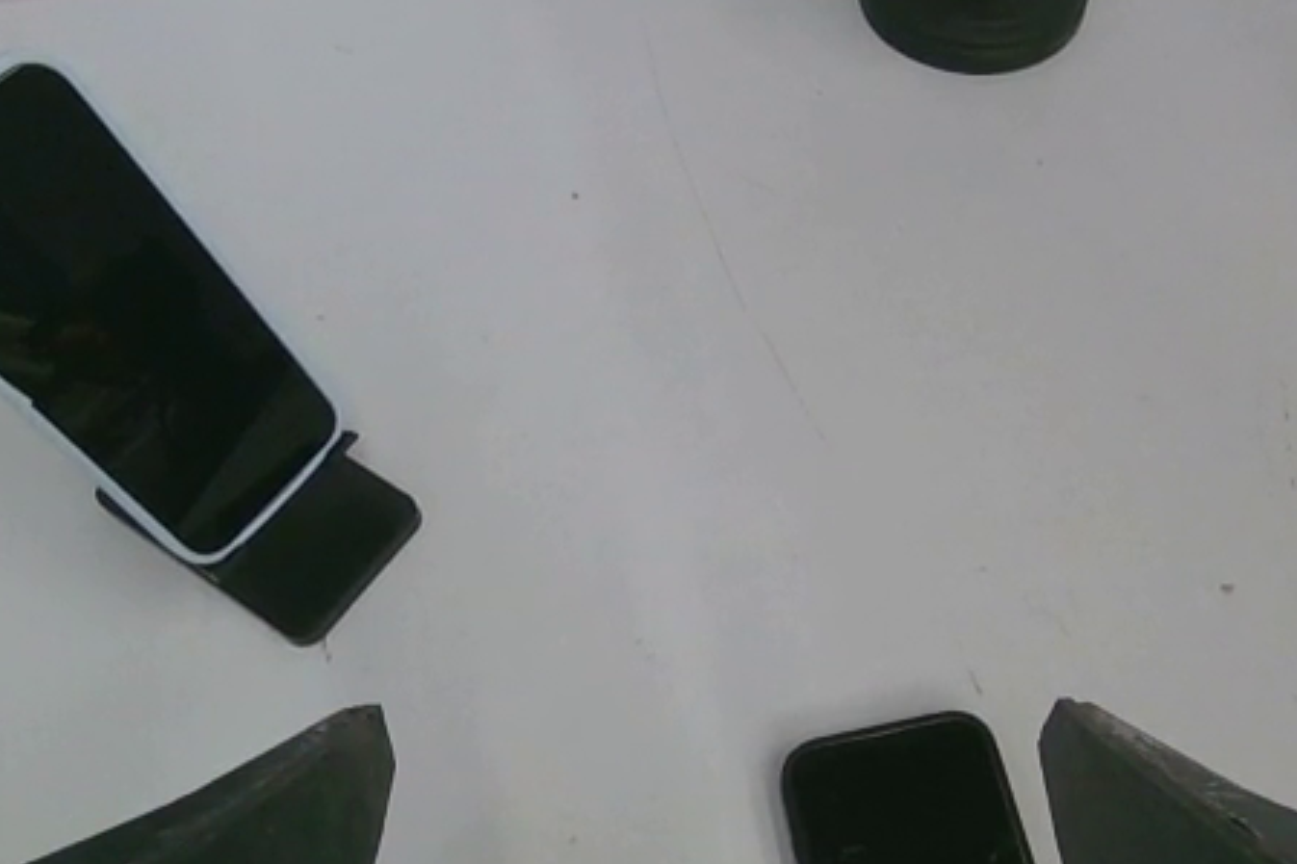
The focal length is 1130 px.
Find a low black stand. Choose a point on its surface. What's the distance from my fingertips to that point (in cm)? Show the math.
Where the fingertips would meet: at (715, 707), depth ≈ 14.9 cm
Low black stand: at (336, 533), depth ≈ 42.9 cm
Ahead = object depth - fingertip depth = 42.9 - 14.9 = 28.0 cm
Right of the fingertips ≈ -14.8 cm
Down from the fingertips ≈ -3.3 cm
Distance = √(ahead² + right² + down²) = √(28.0² + (-14.8)² + (-3.3)²) = 31.8 cm
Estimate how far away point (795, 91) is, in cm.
53.7
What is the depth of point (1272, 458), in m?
0.448
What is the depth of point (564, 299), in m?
0.485
